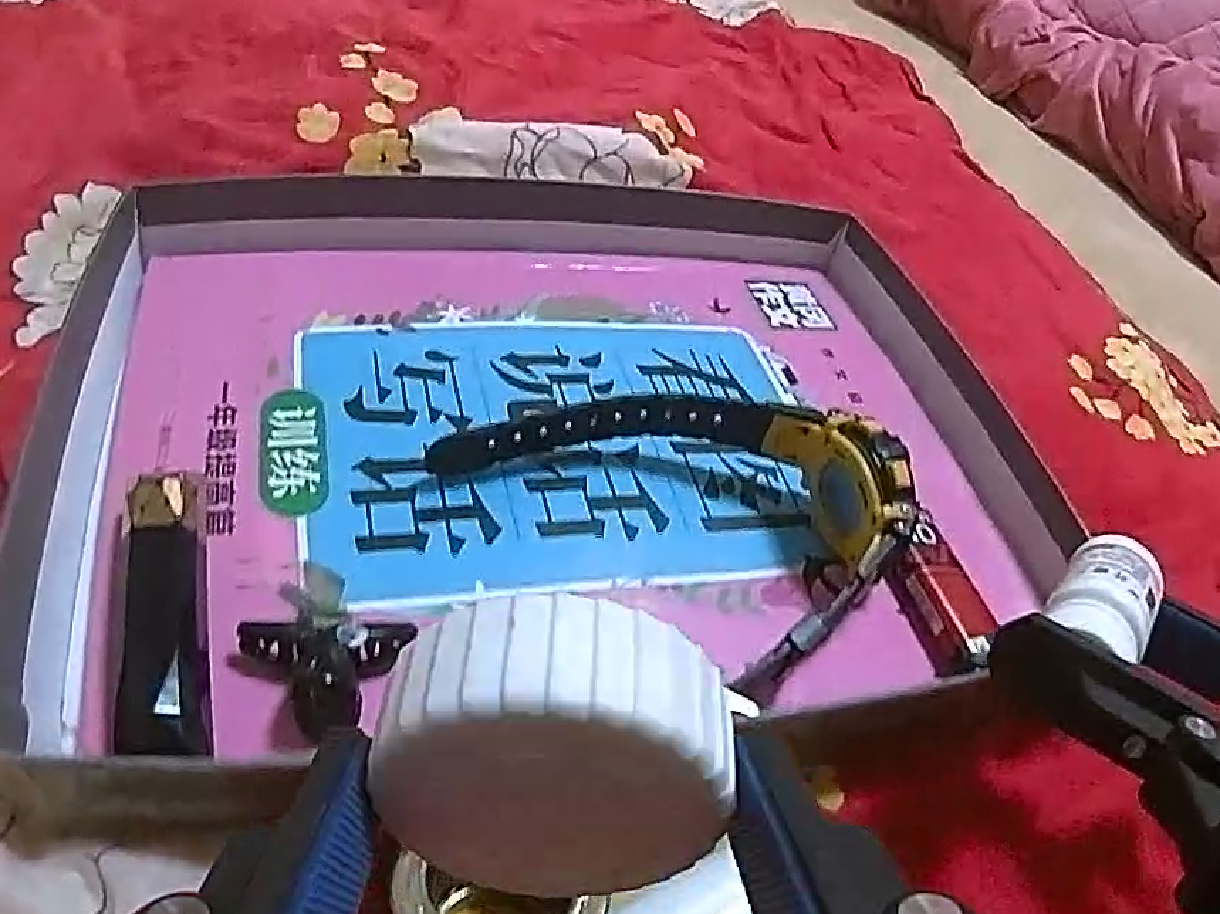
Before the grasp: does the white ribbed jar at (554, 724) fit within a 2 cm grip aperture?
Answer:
no
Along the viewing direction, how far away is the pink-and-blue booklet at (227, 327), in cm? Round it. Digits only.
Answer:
28
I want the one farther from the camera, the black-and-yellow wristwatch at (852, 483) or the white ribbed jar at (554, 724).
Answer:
black-and-yellow wristwatch
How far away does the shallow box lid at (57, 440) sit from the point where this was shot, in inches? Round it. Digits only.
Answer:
8
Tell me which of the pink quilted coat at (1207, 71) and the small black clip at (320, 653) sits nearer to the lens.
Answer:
small black clip
